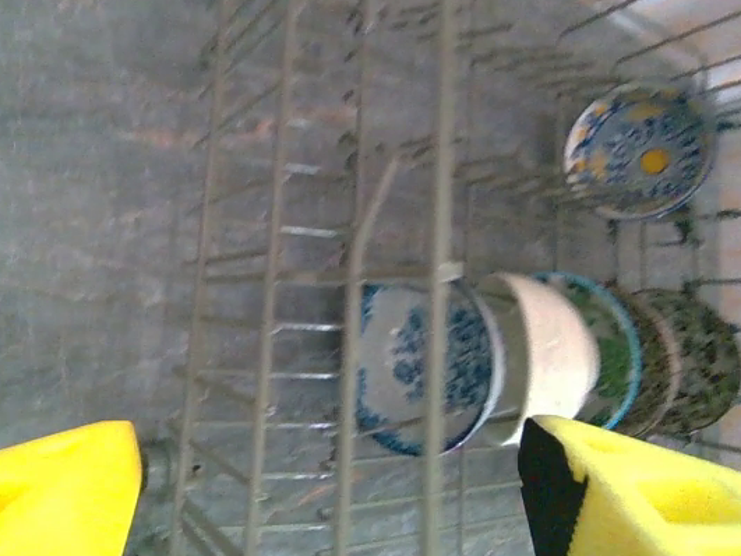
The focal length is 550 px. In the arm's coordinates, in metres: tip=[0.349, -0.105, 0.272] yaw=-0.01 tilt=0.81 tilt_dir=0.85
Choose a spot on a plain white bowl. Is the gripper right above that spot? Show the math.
Plain white bowl: pixel (558, 347)
Spot straight below the gripper: (78, 358)
Gap right in the image: about 0.247 m
Gap up in the image: about 0.001 m
Image right, in the arm's axes = (cos(yaw), sin(yaw)) = (cos(-0.01), sin(-0.01)) = (1.000, -0.010)
Image up, in the arm's axes = (-sin(yaw), cos(yaw)) = (0.010, 1.000)
Move = gap right * image right + gap up * image up = 0.247 * (1.000, -0.010) + 0.001 * (0.010, 1.000) = (0.247, -0.001) m
New position = tip + move = (0.349, -0.105) + (0.247, -0.001) = (0.596, -0.106) m
Length of the move = sqrt(0.247^2 + (-0.001)^2) = 0.247 m
Lined up (within 0.02 m)? 0.247 >= 0.02, so no
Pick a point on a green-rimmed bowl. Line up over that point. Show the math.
Green-rimmed bowl: pixel (610, 351)
Spot straight below the gripper: (78, 358)
Gap right in the image: about 0.312 m
Gap up in the image: about -0.005 m
Image right, in the arm's axes = (cos(yaw), sin(yaw)) = (cos(-0.01), sin(-0.01)) = (1.000, -0.010)
Image up, in the arm's axes = (-sin(yaw), cos(yaw)) = (0.010, 1.000)
Move = gap right * image right + gap up * image up = 0.312 * (1.000, -0.010) + (-0.005) * (0.010, 1.000) = (0.312, -0.008) m
New position = tip + move = (0.349, -0.105) + (0.312, -0.008) = (0.661, -0.113) m
Length of the move = sqrt(0.312^2 + (-0.008)^2) = 0.312 m
Lined up before moving (within 0.02 m)? 0.312 >= 0.02, so no
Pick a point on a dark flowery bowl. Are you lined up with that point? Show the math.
Dark flowery bowl: pixel (702, 361)
Spot straight below the gripper: (78, 358)
Gap right in the image: about 0.418 m
Gap up in the image: about -0.018 m
Image right, in the arm's axes = (cos(yaw), sin(yaw)) = (cos(-0.01), sin(-0.01)) = (1.000, -0.010)
Image up, in the arm's axes = (-sin(yaw), cos(yaw)) = (0.010, 1.000)
Move = gap right * image right + gap up * image up = 0.418 * (1.000, -0.010) + (-0.018) * (0.010, 1.000) = (0.418, -0.022) m
New position = tip + move = (0.349, -0.105) + (0.418, -0.022) = (0.767, -0.127) m
Length of the move = sqrt(0.418^2 + (-0.022)^2) = 0.419 m
Lined up (within 0.02 m)? 0.419 >= 0.02, so no
